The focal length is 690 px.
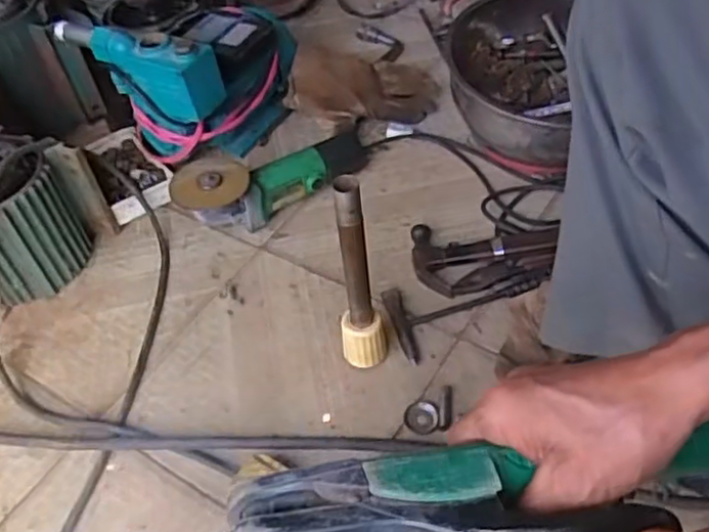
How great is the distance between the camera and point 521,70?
105.3 centimetres

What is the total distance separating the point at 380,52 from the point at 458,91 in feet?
0.958

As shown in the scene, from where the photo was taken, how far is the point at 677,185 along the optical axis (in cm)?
39.3

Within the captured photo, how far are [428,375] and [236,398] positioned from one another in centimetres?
21.4

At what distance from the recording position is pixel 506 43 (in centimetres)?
108.2

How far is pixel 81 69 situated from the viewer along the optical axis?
3.506 feet

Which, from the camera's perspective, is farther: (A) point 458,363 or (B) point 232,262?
(B) point 232,262

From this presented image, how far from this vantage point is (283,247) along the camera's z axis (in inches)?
36.02

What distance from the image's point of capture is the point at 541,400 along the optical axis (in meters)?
0.341

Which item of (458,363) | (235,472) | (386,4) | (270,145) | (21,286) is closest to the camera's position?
(235,472)

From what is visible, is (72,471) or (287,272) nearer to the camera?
(72,471)

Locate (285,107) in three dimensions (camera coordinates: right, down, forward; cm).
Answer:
(-10.8, -24.9, 108.8)

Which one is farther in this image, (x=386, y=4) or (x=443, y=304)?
(x=386, y=4)

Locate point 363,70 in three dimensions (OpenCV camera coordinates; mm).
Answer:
(14, -304, 1072)

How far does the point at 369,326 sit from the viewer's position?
0.742 meters

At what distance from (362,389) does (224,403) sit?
0.153 meters

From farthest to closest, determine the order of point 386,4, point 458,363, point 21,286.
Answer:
point 386,4 → point 21,286 → point 458,363

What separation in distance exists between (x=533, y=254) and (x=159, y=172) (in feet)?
1.747

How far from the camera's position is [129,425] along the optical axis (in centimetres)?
75.2

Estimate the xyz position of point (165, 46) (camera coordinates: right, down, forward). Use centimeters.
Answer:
(-23.4, -27.1, 85.4)

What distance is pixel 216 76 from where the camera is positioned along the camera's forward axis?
34.89 inches

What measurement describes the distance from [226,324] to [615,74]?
57.3cm

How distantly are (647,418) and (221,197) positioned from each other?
646 millimetres
